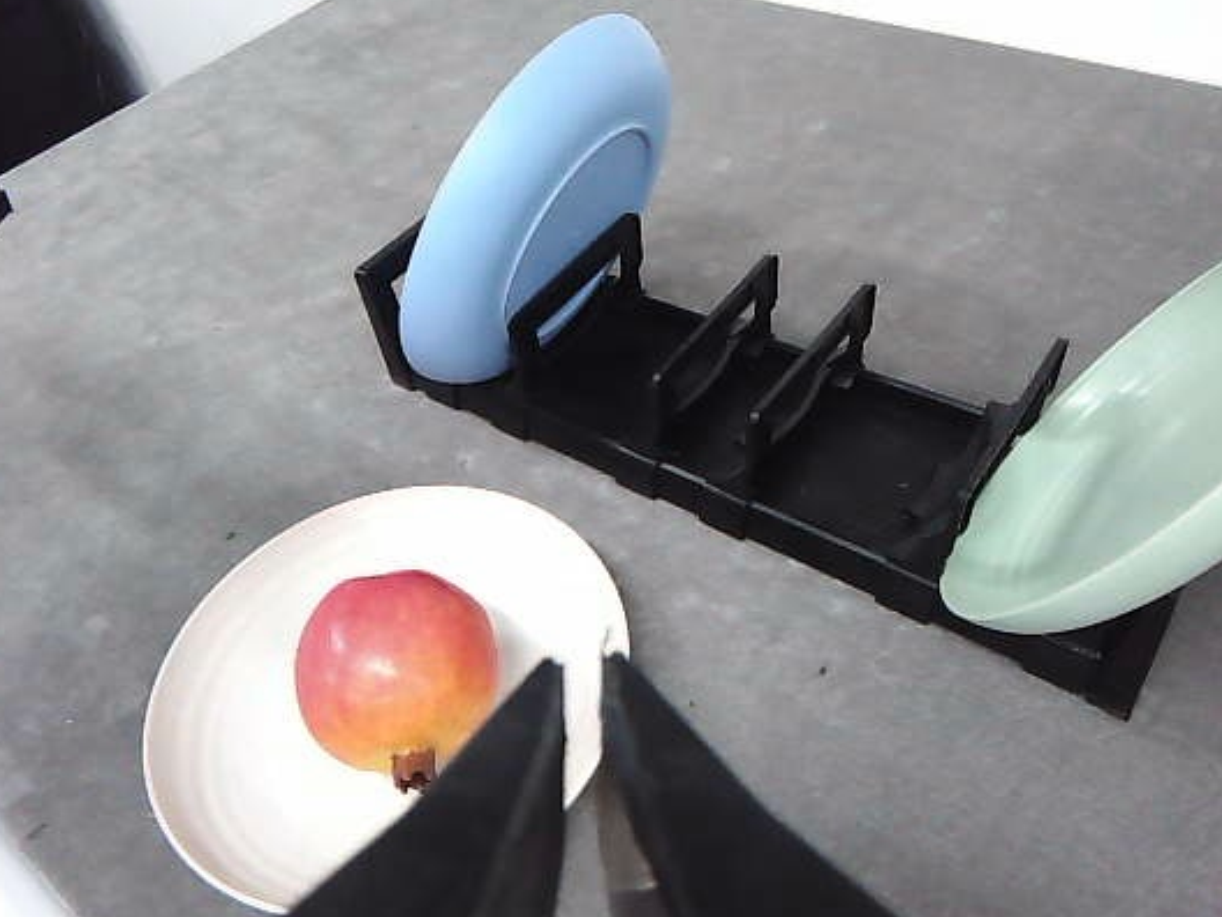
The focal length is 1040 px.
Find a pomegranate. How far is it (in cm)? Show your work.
Position in the image: (394, 665)
Opposite edges: (320, 745), (466, 593)
Apparent span = √((466 − 320)² + (745 − 593)²) = 211 px
Real span ≈ 7.7 cm
Distance = focal length × real span / apparent span = 1040 × 7.7 / 211 = 38.0 cm
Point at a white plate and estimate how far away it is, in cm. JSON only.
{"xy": [248, 735], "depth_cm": 43.9}
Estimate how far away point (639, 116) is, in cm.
49.1
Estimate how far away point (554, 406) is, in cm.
54.1
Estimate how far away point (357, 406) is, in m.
0.589
